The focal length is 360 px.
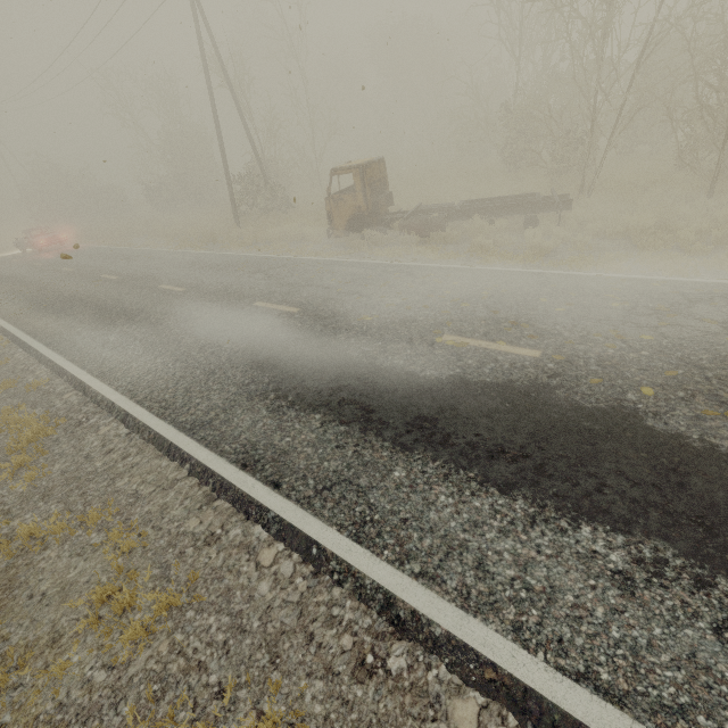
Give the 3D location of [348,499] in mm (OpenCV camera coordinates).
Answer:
(-156, 1385, 3709)

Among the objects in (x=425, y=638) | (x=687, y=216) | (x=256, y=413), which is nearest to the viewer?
(x=425, y=638)

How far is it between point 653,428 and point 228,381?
5.71 meters

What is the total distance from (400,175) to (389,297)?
22278 mm

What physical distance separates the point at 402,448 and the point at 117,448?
166 inches

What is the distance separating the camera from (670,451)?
11.4 feet

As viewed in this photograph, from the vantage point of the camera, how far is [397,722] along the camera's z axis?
2387mm

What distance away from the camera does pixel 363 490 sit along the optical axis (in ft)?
12.3

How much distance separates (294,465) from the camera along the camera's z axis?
167 inches

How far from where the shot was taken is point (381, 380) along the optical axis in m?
5.25

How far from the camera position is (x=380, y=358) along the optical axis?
5750 mm

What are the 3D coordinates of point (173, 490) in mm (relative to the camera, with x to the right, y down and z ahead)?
(-2319, 1543, 4430)

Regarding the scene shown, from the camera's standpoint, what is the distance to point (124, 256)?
1781 centimetres

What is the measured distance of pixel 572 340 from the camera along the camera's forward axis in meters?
5.30

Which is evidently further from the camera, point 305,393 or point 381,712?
point 305,393

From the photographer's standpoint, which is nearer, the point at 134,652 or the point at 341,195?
the point at 134,652

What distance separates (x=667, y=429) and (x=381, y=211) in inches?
475

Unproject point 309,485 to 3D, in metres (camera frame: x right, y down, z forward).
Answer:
(-0.59, 1.32, 3.96)

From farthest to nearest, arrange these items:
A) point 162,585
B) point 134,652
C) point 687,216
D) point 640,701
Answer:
point 687,216 → point 162,585 → point 134,652 → point 640,701

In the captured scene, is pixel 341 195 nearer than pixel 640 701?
No

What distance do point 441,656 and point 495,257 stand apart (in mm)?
8863

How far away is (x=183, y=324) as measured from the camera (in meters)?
8.47
